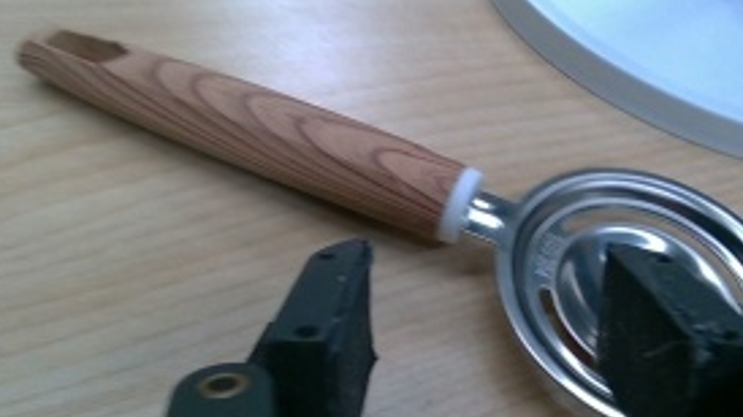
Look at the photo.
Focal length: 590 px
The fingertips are 2.3 centimetres off the table.
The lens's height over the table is 11.2 centimetres.
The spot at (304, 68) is 0.0 centimetres above the table.
